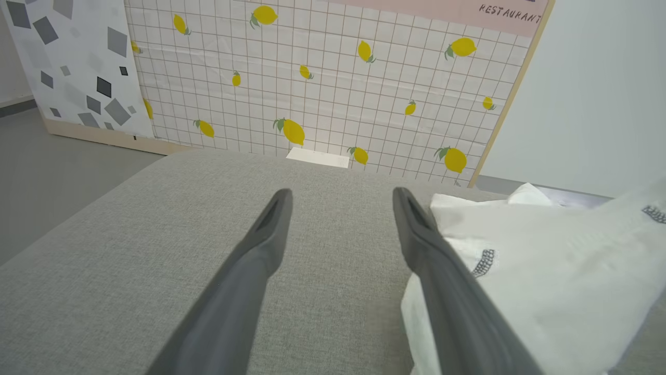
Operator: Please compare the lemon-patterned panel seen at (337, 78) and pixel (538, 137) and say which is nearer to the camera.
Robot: The lemon-patterned panel seen at (337, 78) is nearer.
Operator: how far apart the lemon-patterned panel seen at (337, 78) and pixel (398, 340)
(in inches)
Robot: The distance is about 29.5 in.
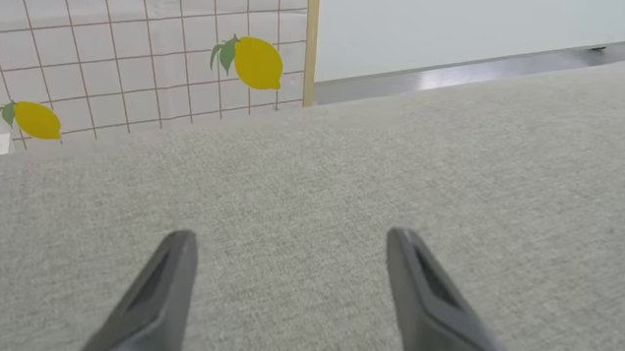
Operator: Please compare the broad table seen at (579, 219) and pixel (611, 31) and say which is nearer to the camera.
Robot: The broad table seen at (579, 219) is nearer.
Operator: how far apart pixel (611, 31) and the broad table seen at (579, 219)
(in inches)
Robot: The distance is about 54.2 in.
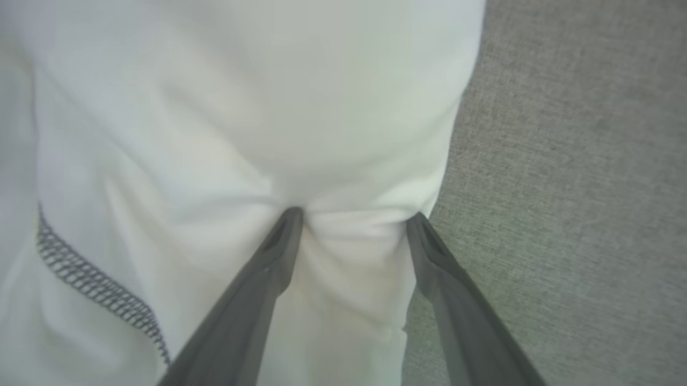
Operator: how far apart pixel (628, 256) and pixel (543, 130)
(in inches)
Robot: The distance is about 2.1 in.
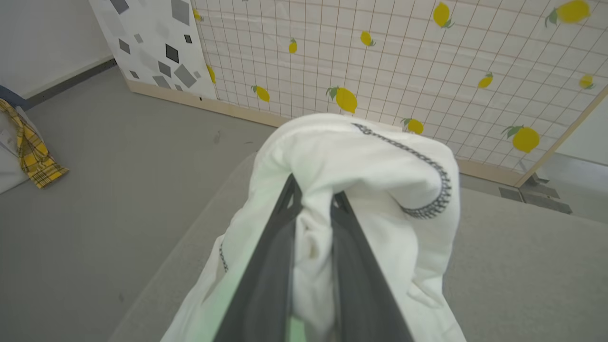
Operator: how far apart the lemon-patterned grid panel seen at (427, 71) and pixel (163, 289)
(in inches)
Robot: The distance is about 30.7 in.
